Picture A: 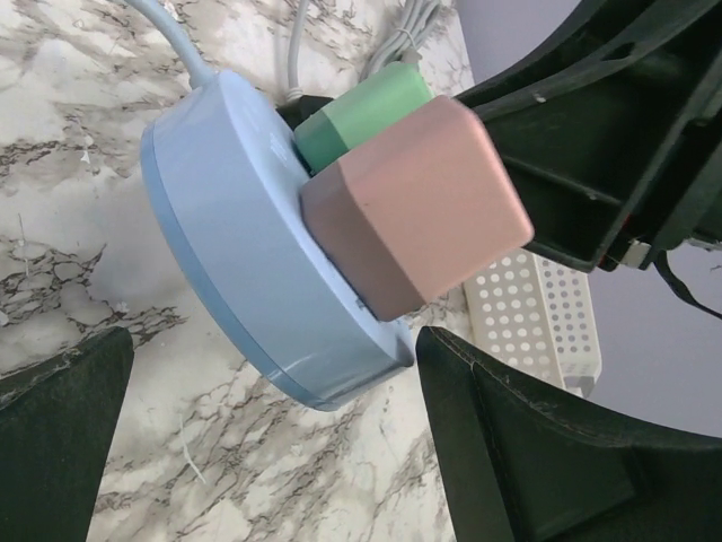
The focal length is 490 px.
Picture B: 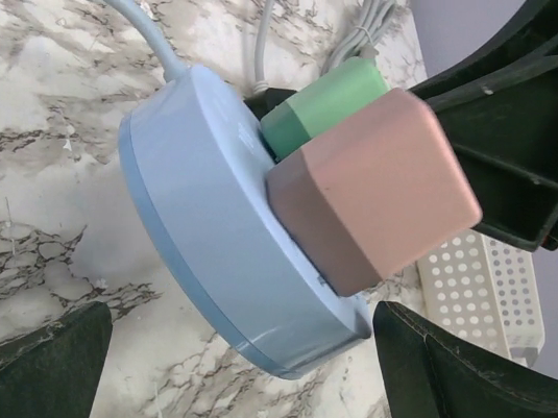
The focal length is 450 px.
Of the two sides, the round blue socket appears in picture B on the left.
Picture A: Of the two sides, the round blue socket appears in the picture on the left.
